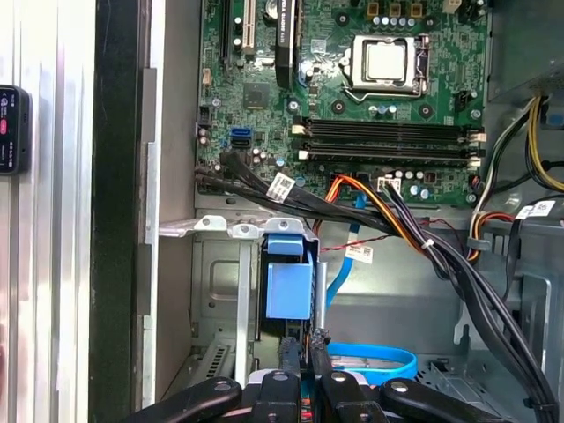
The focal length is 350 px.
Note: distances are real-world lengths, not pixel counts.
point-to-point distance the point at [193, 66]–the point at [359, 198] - 17.2 centimeters.
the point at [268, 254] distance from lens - 16.5 centimeters.
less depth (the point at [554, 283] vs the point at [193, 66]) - The point at [554, 283].
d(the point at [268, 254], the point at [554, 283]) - 18.3 centimeters.
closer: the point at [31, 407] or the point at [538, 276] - The point at [538, 276].
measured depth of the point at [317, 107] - 29.8 centimeters.
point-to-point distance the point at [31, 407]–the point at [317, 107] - 38.6 centimeters.
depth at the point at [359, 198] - 26.6 centimeters.
